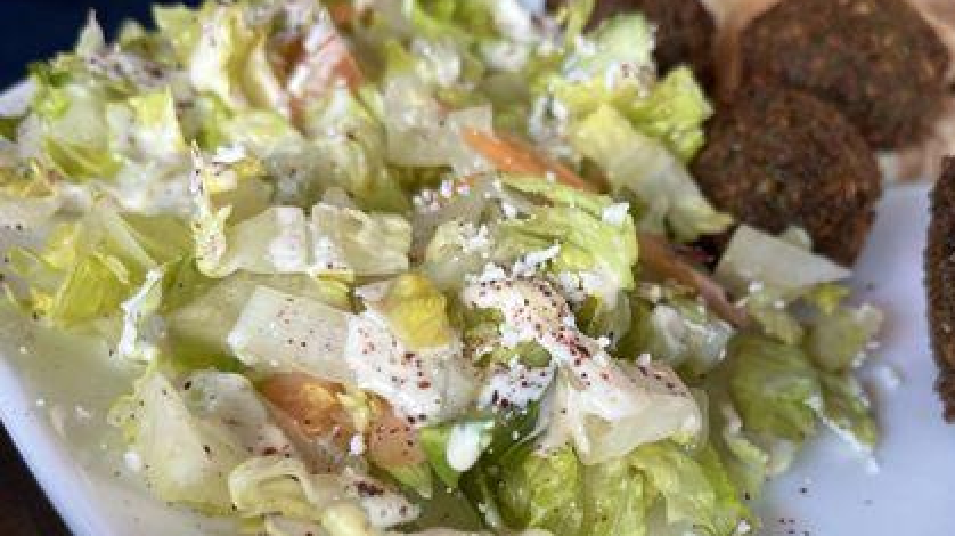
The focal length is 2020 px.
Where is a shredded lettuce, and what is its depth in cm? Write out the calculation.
Pixel: (646, 174)
Edge pixels: (582, 119), (721, 231)
Apparent size = √((721 - 582)² + (231 - 119)²) = 179 px
Actual size ≈ 3.0 cm
Depth = focal length × actual size / apparent size = 2020 × 3.0 / 179 = 33.9 cm
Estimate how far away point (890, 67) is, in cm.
36.7
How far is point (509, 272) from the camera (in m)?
0.297
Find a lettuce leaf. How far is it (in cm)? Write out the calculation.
Pixel: (616, 498)
Edge pixels: (495, 496), (744, 505)
Apparent size = √((744 - 495)² + (505 - 496)²) = 249 px
Actual size ≈ 3.6 cm
Depth = focal length × actual size / apparent size = 2020 × 3.6 / 249 = 29.2 cm
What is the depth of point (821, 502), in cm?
30.6
